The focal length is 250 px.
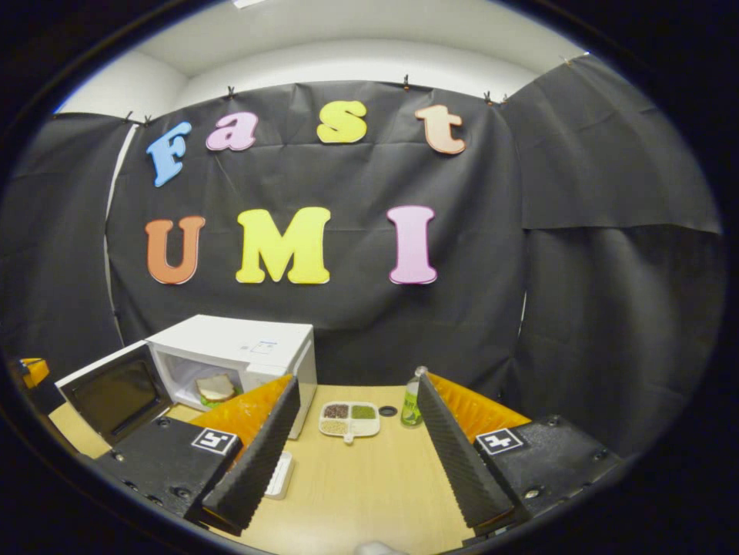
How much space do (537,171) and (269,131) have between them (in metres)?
1.042

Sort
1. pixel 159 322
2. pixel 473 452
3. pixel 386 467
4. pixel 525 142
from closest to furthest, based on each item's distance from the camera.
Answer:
pixel 473 452
pixel 386 467
pixel 525 142
pixel 159 322

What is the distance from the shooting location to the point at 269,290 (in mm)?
849

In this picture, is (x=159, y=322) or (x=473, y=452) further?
(x=159, y=322)

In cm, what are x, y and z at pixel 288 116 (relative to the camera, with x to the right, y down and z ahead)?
(-31.6, -76.2, 77.6)

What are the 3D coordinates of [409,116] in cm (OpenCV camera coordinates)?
(17.7, -73.1, 79.0)

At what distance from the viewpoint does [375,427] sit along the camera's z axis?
1.786ft

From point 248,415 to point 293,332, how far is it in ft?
1.911

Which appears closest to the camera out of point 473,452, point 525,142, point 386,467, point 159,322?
point 473,452

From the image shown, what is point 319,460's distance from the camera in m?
0.408

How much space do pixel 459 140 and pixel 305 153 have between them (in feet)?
1.976

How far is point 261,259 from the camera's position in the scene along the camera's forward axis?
835mm

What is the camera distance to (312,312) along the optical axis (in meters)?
0.866

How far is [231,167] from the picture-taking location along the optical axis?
0.780 meters

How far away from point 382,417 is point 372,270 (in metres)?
0.536

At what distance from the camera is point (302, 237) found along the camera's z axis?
0.851 meters

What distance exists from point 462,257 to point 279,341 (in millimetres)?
659

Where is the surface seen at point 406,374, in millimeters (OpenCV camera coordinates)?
(148, 417, 877)

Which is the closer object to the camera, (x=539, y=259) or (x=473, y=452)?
(x=473, y=452)

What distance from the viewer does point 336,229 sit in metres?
0.853

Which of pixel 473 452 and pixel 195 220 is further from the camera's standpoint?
pixel 195 220

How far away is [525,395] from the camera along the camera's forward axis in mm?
722

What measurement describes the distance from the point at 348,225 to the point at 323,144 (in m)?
0.385
